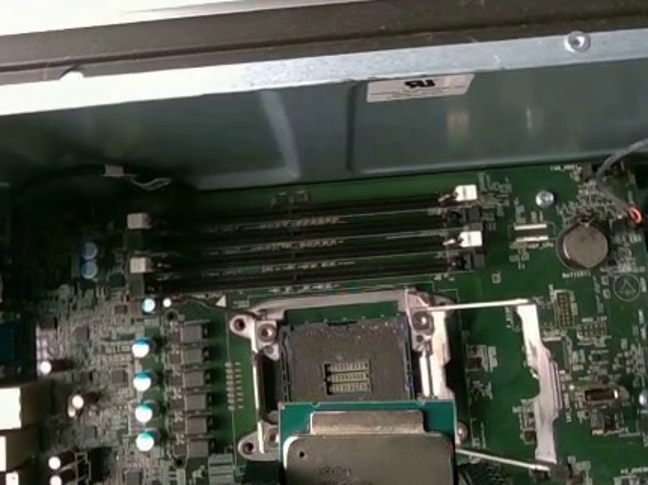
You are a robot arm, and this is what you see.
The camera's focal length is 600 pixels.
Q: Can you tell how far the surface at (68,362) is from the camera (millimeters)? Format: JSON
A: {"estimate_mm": 278}
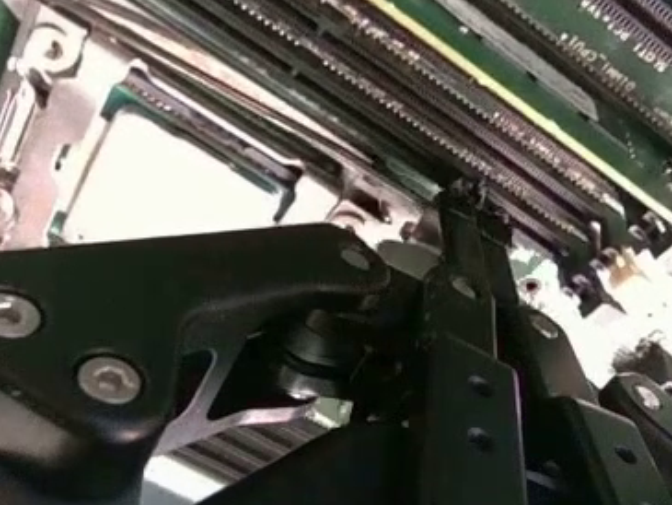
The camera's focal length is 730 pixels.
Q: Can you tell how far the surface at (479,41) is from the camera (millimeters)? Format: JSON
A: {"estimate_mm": 115}
